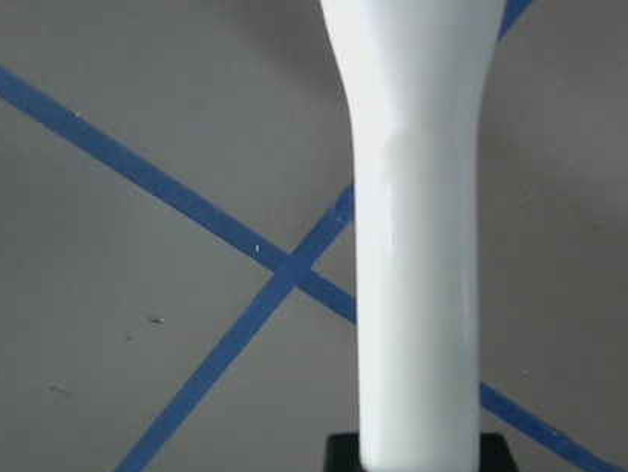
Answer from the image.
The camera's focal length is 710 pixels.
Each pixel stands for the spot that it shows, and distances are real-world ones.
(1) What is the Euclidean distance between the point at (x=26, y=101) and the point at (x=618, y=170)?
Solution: 9 inches
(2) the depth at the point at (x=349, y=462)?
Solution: 6 inches
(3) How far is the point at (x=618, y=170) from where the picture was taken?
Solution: 10 inches
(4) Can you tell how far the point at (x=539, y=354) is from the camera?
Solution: 12 inches
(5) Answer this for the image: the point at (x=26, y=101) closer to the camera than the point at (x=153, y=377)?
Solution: yes
